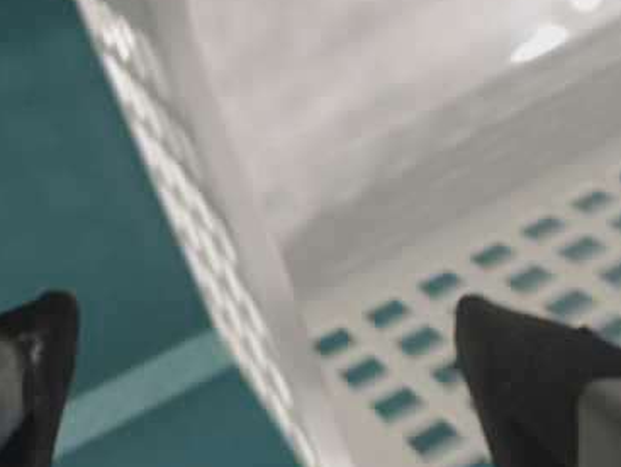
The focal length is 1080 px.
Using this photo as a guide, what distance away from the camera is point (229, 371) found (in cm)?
26.8

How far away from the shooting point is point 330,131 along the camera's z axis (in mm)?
254

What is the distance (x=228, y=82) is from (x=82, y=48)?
33 millimetres

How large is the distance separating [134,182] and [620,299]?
0.371 ft

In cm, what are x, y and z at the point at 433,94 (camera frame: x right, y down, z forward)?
(3.0, -3.4, 26.4)

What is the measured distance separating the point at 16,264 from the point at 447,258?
10.2 cm

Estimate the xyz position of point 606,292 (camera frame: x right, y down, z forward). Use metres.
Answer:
(0.066, 0.013, 0.241)

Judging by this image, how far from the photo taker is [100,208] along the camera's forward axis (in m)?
0.25

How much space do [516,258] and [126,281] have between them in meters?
0.09

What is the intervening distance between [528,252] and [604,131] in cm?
4.7

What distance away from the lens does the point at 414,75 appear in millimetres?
260

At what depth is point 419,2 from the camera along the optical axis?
25.4 centimetres

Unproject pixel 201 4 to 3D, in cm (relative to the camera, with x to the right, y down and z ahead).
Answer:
(-2.3, -4.9, 23.1)

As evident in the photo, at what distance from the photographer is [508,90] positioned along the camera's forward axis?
27.3cm

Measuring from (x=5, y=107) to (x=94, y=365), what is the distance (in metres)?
0.06

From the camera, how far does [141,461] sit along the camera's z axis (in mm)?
265

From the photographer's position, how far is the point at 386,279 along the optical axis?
0.26 meters

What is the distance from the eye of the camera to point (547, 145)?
0.28m
